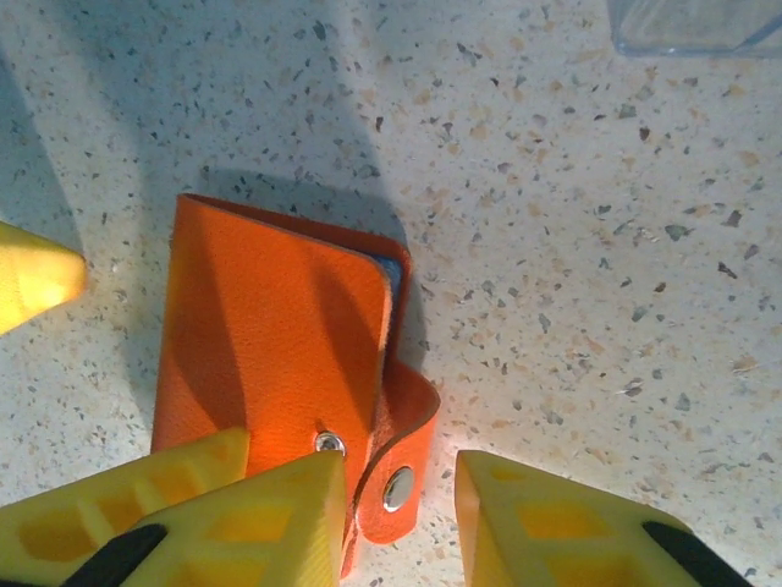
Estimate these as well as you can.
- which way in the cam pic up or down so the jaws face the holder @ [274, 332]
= up
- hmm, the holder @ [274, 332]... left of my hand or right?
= left
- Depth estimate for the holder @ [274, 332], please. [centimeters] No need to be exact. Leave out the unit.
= 12
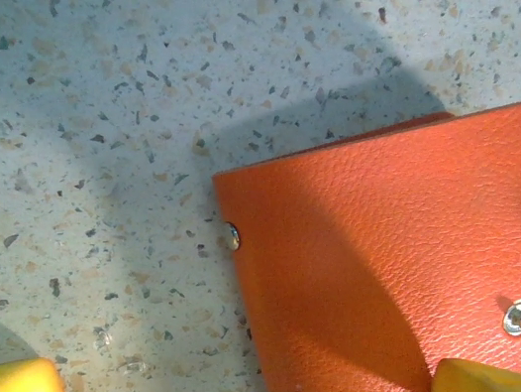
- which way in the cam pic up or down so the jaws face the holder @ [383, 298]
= up
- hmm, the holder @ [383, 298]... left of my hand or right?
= right
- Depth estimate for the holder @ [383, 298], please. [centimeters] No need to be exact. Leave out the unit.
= 9
